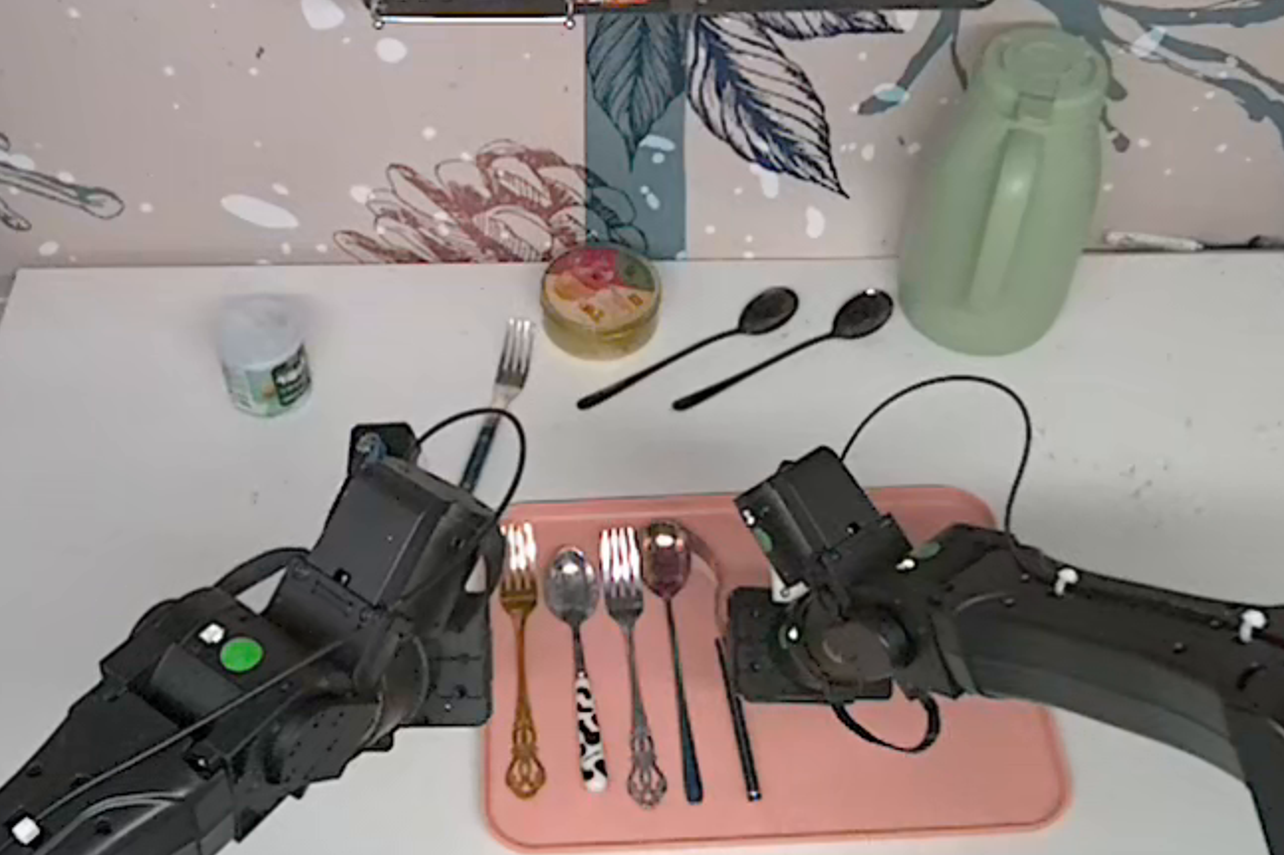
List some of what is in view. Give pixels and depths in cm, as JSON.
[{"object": "yellow round tin", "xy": [600, 302], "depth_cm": 117.0}, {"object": "green plastic jug", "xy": [997, 229], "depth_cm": 102.2}, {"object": "black spoon near tin", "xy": [774, 306], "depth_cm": 120.3}]
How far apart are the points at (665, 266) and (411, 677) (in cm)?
66.2
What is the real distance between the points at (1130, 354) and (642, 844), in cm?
58.9
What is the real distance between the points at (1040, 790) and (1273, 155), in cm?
62.2
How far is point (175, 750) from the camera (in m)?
0.50
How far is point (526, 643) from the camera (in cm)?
100.3
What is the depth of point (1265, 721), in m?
0.50
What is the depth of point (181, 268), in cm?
126.1
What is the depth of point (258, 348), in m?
1.11
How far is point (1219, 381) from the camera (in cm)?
116.4
